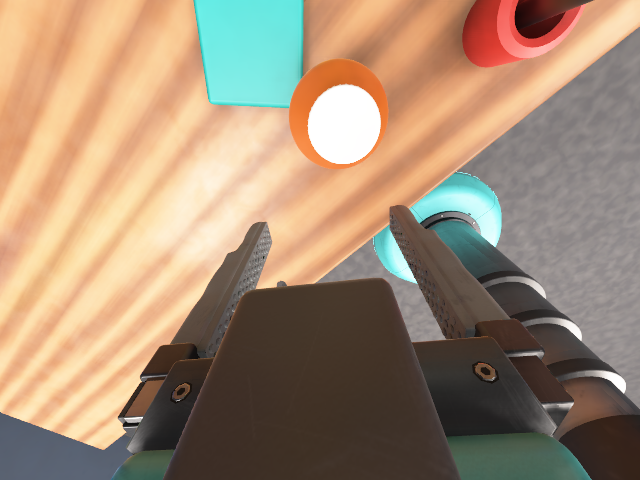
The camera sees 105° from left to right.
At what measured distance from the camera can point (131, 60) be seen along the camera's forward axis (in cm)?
22.7

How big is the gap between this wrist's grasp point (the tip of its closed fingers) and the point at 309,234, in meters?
0.14

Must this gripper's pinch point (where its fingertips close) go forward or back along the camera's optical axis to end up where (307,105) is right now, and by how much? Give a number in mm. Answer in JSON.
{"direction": "back", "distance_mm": 41}

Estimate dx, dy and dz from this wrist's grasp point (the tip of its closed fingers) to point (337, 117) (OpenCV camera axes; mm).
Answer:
(1, -36, -76)

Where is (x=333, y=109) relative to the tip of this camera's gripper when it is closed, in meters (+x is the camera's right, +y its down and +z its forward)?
(-0.001, -0.038, -0.077)

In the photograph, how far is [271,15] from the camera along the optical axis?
20.3 cm

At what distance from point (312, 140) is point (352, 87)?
23mm

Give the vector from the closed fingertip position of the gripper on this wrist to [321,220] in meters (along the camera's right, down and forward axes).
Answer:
(-0.004, -0.013, 0.130)

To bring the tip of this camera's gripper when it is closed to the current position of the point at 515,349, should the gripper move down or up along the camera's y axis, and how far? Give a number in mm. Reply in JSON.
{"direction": "down", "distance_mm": 39}

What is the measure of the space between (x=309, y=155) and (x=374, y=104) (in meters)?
0.07

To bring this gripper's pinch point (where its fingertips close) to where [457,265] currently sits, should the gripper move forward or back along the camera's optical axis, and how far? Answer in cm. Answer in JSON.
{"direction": "back", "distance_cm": 6.9}

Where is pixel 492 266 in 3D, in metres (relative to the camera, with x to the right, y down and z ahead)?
(0.319, 0.049, 0.459)

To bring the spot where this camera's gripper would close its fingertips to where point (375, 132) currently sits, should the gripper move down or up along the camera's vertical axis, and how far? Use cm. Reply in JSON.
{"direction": "up", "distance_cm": 3.1}

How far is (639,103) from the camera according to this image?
861 millimetres

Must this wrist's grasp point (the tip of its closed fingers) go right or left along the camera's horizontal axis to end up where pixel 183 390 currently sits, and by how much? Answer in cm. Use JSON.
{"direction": "left", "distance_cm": 3.7}

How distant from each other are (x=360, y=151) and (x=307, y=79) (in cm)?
6.5

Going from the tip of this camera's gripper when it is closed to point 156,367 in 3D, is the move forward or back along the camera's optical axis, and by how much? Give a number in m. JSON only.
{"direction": "back", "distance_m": 0.095}

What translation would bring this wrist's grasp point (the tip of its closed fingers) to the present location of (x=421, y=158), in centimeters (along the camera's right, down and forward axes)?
(10.1, -7.6, 9.3)

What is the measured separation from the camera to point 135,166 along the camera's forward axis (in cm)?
27.4

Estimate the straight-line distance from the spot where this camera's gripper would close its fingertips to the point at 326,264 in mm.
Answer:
166
